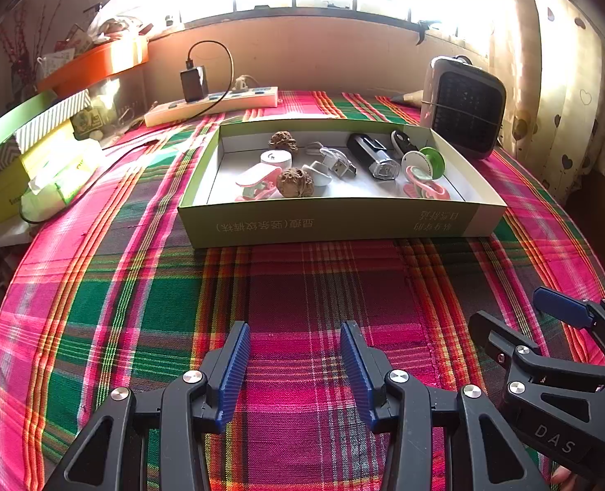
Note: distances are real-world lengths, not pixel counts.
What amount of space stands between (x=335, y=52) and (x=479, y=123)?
0.405m

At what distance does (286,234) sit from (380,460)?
0.449ft

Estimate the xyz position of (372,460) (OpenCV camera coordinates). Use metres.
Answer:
(0.032, 0.094, 0.079)

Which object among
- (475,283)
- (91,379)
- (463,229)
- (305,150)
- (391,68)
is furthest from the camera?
(391,68)

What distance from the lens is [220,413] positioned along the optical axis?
0.062 m

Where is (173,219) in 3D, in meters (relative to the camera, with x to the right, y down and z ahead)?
(-0.103, -0.023, 0.185)

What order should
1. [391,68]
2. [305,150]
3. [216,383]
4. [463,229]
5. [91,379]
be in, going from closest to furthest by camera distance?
[216,383], [91,379], [463,229], [305,150], [391,68]

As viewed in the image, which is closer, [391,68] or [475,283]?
[475,283]

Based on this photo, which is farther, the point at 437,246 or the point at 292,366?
the point at 437,246

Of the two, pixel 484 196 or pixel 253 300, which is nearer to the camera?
pixel 253 300

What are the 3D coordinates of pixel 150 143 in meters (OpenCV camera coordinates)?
(-0.220, -0.154, 0.302)

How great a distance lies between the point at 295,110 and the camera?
0.378 meters

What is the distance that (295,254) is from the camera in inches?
6.33

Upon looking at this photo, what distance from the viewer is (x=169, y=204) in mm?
198

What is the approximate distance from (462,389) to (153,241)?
0.205 metres

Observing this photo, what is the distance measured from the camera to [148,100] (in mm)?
492

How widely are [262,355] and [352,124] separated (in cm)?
23.7

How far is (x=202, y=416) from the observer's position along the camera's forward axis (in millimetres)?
58

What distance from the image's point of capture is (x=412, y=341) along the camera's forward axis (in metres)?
0.121

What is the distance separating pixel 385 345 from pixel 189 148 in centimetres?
30.0

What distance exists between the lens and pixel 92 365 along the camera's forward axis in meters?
0.101

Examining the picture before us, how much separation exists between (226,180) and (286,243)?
0.317 feet

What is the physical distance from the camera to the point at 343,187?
8.31 inches
